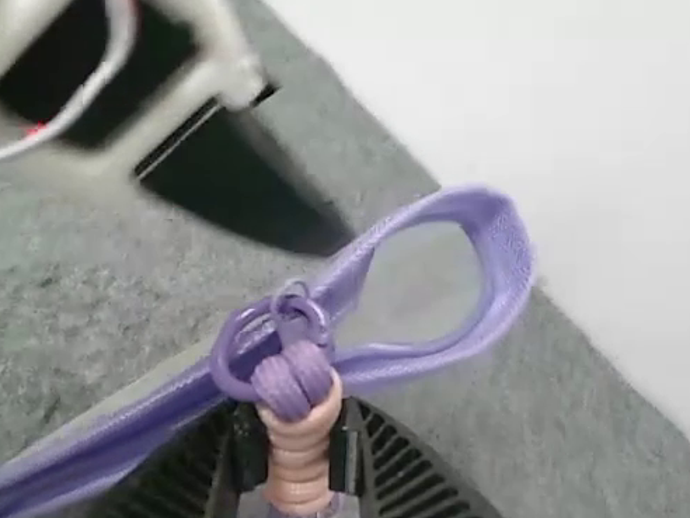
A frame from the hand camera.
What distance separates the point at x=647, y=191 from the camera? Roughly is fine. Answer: 18 inches
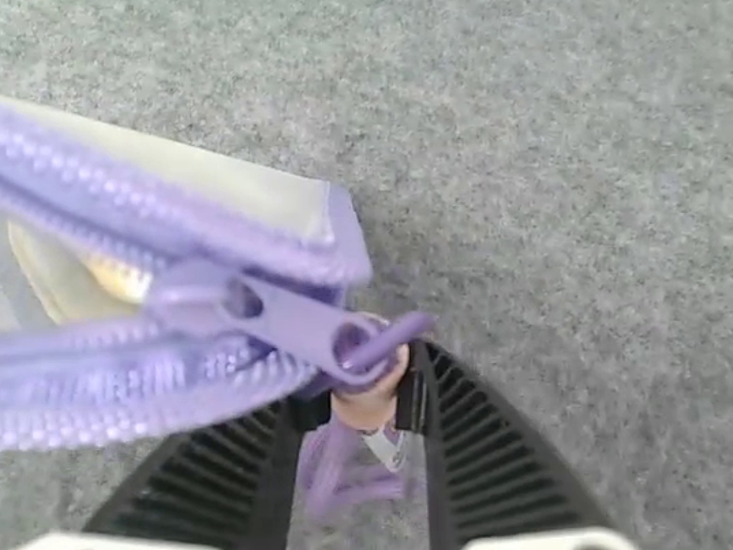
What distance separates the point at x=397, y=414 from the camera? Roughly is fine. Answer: 5 inches
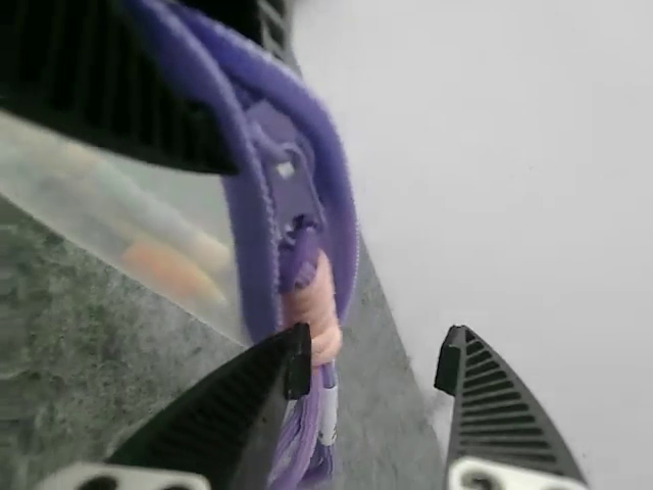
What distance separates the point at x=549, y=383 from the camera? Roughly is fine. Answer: 17 inches
